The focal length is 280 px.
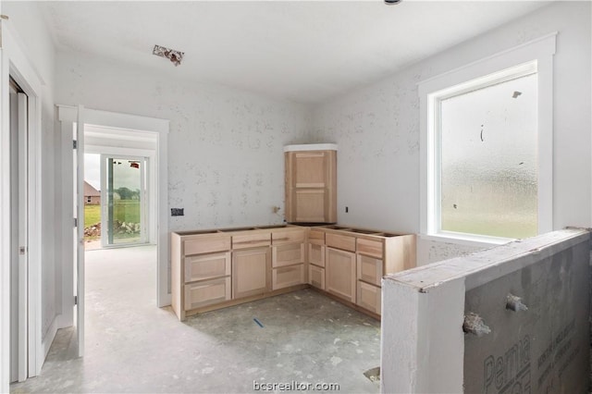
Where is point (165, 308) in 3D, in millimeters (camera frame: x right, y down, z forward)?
(-1487, 1267, 3209)

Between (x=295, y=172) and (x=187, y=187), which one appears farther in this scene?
(x=295, y=172)

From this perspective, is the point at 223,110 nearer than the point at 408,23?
No

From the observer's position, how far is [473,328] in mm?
744

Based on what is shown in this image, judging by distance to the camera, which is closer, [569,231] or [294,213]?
[569,231]

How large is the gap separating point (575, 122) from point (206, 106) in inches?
139

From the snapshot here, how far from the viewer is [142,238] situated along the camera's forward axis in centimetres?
708

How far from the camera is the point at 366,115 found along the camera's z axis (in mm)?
3592

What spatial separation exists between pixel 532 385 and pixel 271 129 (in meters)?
3.67

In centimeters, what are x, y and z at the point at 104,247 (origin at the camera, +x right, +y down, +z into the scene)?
(-440, 116, 648)

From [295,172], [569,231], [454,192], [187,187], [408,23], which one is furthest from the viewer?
[295,172]

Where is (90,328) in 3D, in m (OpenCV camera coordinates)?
(-1.97, 1.26, 2.70)

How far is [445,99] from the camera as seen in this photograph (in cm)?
288

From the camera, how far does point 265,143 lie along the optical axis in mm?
4055

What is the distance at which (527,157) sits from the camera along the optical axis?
91.9 inches

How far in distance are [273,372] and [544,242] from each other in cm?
186

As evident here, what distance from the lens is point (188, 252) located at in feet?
9.74

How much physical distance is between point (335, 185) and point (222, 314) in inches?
88.5

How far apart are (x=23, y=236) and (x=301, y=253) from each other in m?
2.71

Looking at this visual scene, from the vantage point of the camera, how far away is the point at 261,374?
2033 mm

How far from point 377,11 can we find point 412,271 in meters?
2.15

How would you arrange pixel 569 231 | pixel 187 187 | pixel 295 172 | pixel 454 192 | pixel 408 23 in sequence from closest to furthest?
pixel 569 231
pixel 408 23
pixel 454 192
pixel 187 187
pixel 295 172

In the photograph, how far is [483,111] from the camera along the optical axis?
2609 millimetres
